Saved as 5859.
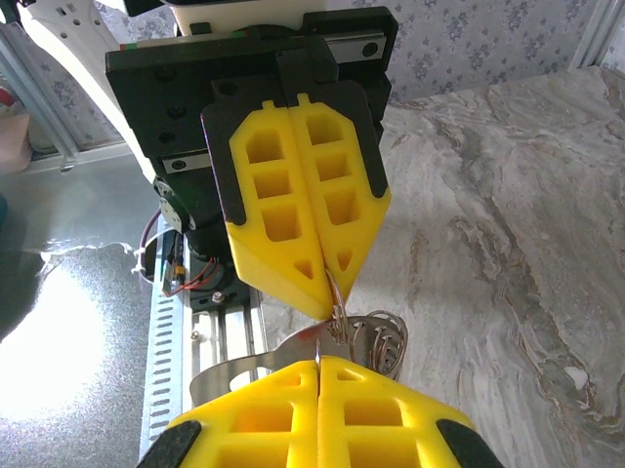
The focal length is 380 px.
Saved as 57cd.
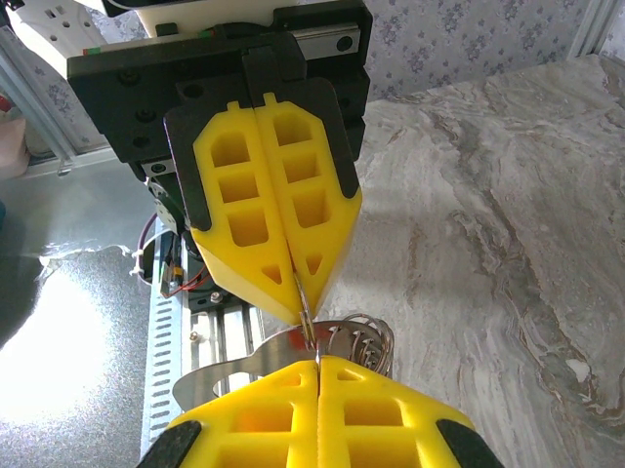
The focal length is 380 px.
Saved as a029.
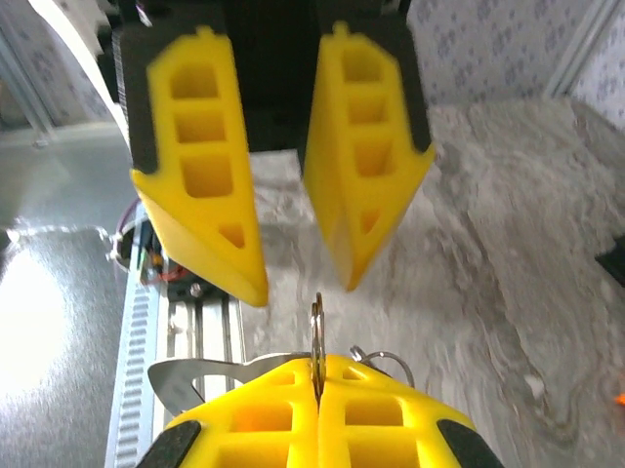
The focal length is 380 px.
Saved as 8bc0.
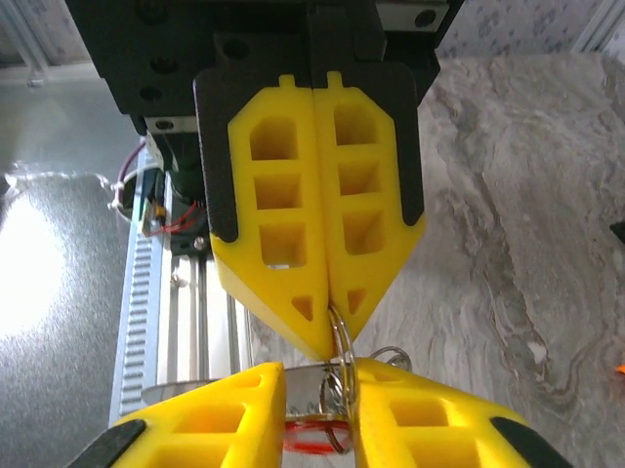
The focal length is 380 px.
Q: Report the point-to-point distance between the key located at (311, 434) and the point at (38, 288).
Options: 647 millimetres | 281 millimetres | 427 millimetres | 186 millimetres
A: 427 millimetres
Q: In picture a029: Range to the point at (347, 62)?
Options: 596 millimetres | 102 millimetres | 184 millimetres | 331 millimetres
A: 102 millimetres
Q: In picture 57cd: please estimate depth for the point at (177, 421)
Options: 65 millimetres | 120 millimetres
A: 65 millimetres
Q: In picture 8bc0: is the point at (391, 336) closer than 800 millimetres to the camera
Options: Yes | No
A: Yes
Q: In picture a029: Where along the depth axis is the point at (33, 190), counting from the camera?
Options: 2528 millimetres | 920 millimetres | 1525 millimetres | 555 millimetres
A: 555 millimetres
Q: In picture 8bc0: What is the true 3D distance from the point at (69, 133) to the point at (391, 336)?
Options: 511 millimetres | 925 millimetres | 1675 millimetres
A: 511 millimetres
